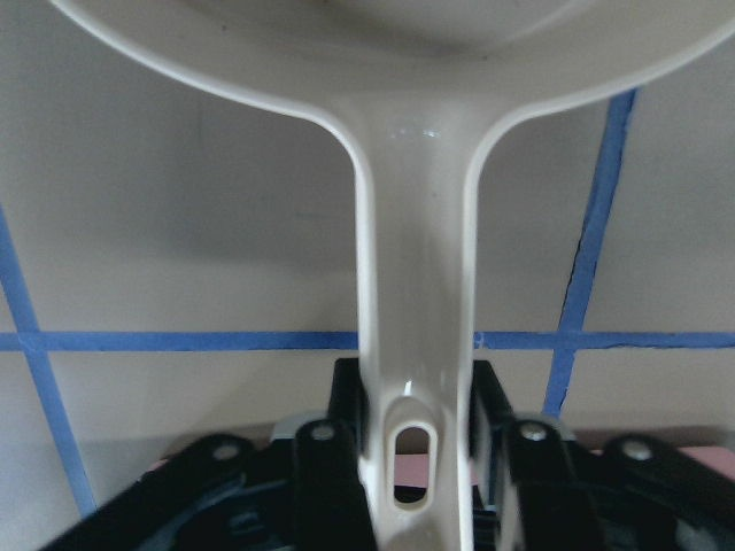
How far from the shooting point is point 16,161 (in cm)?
18.9

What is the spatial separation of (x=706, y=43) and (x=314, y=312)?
158 mm

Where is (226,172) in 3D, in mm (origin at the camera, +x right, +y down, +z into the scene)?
(-54, -37, 196)

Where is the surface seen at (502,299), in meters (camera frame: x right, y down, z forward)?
(0.054, 0.010, 0.221)

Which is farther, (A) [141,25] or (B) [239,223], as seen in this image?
(B) [239,223]

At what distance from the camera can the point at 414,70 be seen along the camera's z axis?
0.155 meters

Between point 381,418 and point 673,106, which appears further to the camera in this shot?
point 673,106

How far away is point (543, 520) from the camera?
3.17 inches

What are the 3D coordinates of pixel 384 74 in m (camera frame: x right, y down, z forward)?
(0.003, -0.058, 0.153)

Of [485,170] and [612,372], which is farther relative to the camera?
[612,372]

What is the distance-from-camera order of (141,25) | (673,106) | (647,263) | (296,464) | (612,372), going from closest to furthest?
1. (296,464)
2. (141,25)
3. (673,106)
4. (647,263)
5. (612,372)

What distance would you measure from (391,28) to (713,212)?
0.482ft

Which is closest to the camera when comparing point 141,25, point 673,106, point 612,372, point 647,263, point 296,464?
point 296,464

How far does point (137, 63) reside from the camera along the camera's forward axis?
0.179m

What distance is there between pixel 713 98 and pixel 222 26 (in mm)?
171

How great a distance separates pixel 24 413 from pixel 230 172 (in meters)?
0.151

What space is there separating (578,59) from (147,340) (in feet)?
0.626

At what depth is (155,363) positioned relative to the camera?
228 millimetres

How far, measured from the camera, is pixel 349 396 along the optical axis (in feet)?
0.430

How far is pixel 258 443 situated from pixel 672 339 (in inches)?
7.59

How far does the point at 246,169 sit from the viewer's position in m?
0.196

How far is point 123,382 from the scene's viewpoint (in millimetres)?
232

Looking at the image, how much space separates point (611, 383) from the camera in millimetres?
244
